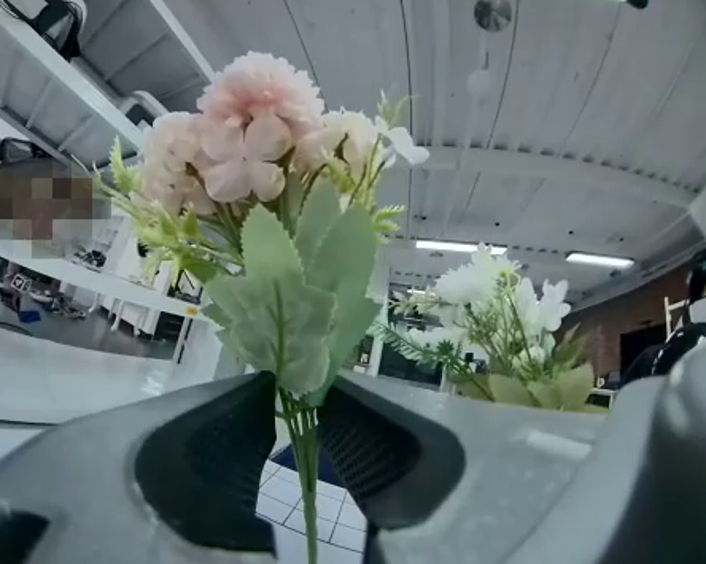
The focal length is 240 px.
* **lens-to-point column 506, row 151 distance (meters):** 2.01
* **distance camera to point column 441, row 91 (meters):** 1.55
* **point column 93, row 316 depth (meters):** 2.43
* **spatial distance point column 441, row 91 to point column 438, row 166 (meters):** 0.69
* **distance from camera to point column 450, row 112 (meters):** 1.76
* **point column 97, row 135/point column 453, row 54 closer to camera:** point column 97, row 135
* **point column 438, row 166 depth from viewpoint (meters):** 2.13
